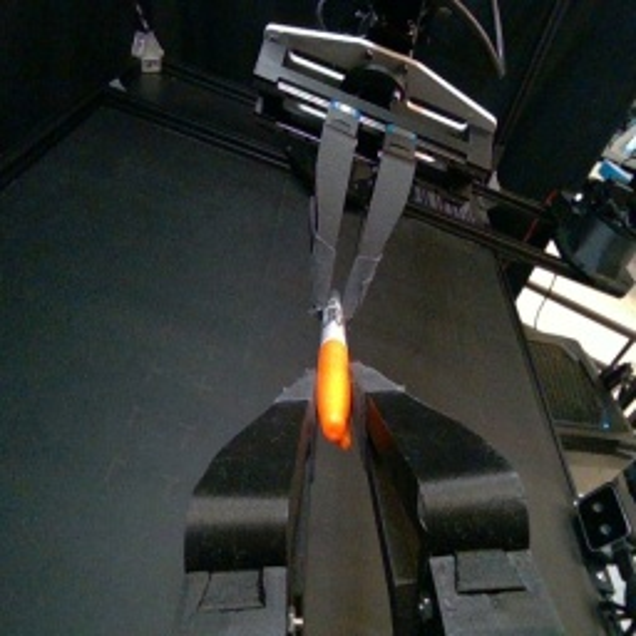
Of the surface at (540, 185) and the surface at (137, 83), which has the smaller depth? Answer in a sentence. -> The surface at (137, 83) is closest.
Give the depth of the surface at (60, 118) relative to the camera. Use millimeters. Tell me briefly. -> About 603 millimetres from the camera.
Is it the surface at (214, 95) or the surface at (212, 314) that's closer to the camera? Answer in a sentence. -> The surface at (212, 314) is nearer.
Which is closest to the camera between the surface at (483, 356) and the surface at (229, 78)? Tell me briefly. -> Should be the surface at (483, 356).
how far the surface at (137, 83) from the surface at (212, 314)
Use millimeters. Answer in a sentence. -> They're about 509 millimetres apart.
